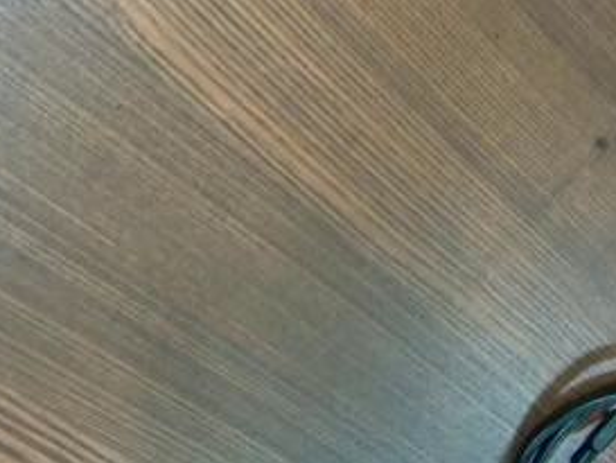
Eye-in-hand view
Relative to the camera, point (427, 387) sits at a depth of 11.6 inches.
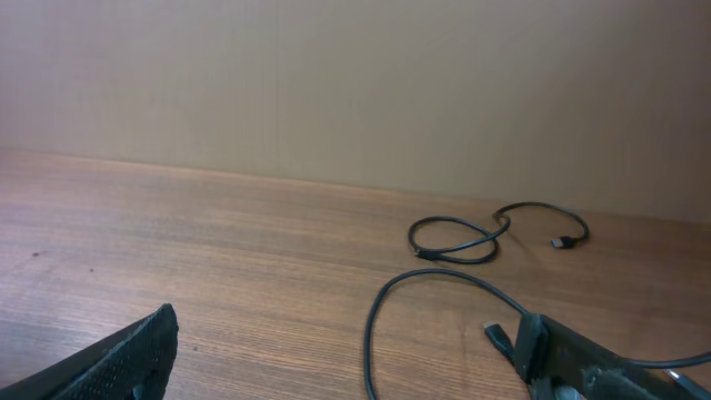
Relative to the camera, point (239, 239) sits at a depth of 18.4 inches.
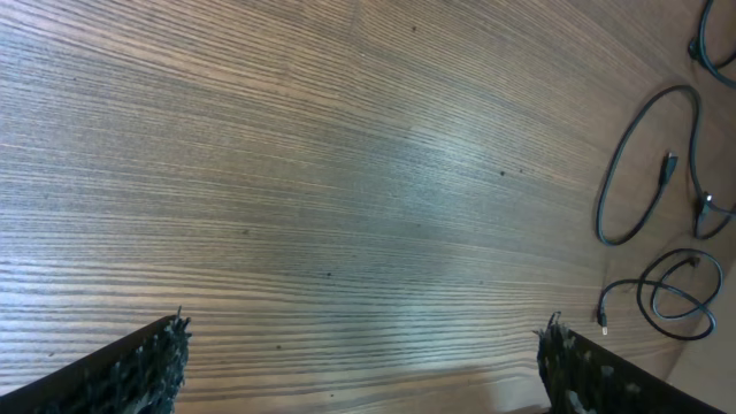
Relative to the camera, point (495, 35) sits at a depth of 11.8 inches.
